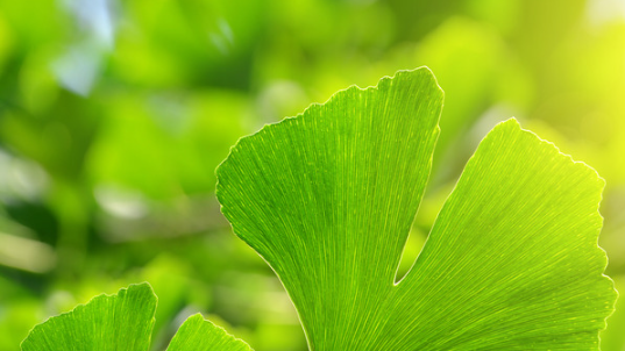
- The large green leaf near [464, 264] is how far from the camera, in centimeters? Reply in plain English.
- The large green leaf near [464, 264] has a depth from the camera of 16.7 cm.
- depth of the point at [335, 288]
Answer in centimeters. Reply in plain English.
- The scene depth at the point at [335, 288] is 17.8 cm.
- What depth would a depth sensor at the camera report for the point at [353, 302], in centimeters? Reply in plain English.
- The point at [353, 302] appears at a camera distance of 17.7 cm.
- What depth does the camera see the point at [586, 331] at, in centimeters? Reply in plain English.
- Measured from the camera, the point at [586, 331] is 16.9 cm away.
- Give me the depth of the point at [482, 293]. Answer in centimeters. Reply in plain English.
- From the lens, the point at [482, 293] is about 17.0 cm away.
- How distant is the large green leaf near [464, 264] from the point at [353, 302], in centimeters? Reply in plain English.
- The real-world distance between the point at [353, 302] and the large green leaf near [464, 264] is approximately 2.3 cm.
